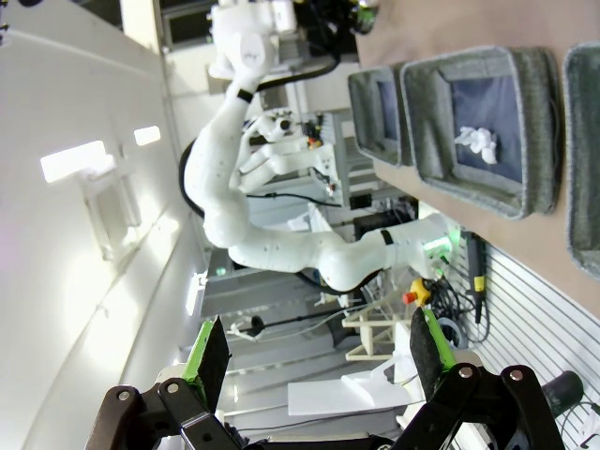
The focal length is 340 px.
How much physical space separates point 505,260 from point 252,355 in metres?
3.756

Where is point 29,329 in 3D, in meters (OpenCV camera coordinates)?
(-1.559, 0.553, 1.486)

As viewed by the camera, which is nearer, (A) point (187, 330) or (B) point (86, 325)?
(B) point (86, 325)

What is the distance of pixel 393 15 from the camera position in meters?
0.665

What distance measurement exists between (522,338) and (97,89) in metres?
3.949

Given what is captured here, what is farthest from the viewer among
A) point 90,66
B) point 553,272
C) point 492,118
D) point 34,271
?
point 90,66

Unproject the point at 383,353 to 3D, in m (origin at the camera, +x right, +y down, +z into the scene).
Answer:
(0.722, 1.030, 2.772)

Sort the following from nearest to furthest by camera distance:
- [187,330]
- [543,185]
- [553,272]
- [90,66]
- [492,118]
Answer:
[543,185] < [553,272] < [492,118] < [90,66] < [187,330]

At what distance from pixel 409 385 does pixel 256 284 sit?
4572mm

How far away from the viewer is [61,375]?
1643 millimetres

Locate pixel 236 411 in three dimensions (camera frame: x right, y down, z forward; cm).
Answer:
(-68.0, 191.8, 334.4)

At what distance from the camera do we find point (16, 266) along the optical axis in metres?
1.503

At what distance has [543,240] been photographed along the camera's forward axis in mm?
407

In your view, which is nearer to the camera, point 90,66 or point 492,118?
point 492,118

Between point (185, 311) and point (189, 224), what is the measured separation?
1.944 meters

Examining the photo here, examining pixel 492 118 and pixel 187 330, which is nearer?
pixel 492 118

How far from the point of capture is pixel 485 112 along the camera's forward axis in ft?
1.540

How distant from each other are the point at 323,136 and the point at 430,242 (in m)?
1.401

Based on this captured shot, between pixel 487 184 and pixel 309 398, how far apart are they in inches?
40.97

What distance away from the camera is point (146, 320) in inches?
125.31

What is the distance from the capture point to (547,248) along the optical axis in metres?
0.400

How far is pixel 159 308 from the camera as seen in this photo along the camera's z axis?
3614 millimetres

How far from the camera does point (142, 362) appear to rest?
2.797 metres
